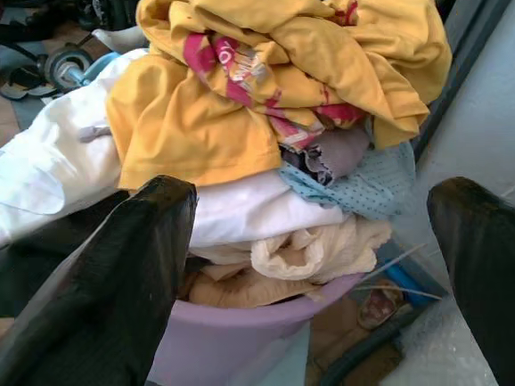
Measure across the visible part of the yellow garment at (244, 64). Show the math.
Physical size ≈ 26.5 cm
Edge pixels: (115, 86), (444, 31)
Size in pixels = √((444 - 115)² + (86 - 31)²) = 334 px
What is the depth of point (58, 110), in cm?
30.9
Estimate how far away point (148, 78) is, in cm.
29.1
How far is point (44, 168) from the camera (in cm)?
25.1
